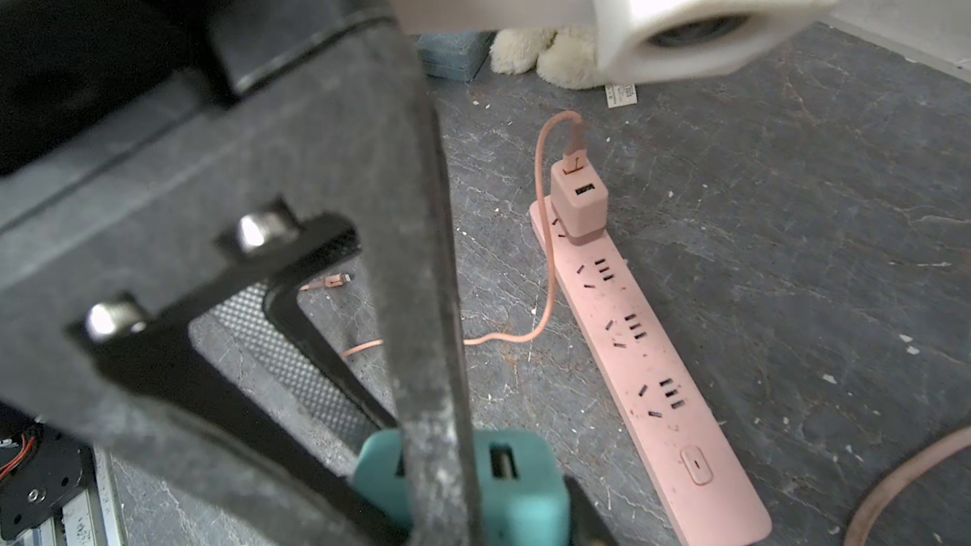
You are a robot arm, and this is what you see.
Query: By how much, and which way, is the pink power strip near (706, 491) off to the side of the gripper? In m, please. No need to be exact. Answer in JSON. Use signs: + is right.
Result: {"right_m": 0.13}
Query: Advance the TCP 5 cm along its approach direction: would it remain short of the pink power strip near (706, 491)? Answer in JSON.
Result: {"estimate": true}
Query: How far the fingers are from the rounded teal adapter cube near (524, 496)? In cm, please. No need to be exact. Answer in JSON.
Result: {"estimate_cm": 3}
